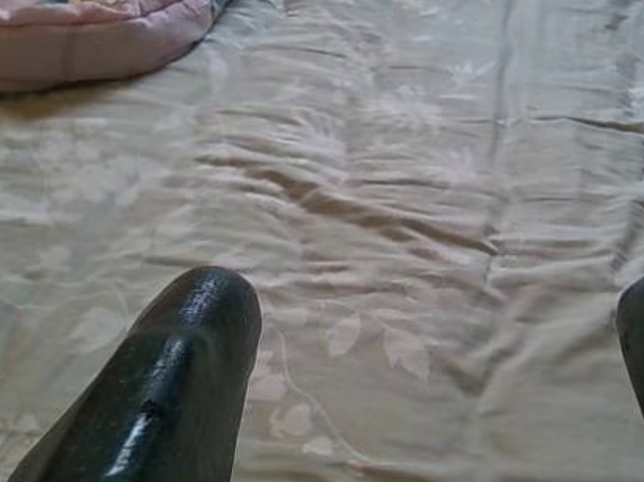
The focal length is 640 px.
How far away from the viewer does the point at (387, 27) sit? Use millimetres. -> 760 millimetres
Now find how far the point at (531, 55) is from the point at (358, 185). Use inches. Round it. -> 13 inches
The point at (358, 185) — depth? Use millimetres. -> 528 millimetres
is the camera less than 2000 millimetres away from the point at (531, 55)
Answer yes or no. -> Yes
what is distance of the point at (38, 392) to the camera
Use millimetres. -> 378 millimetres
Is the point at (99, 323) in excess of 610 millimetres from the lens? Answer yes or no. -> No
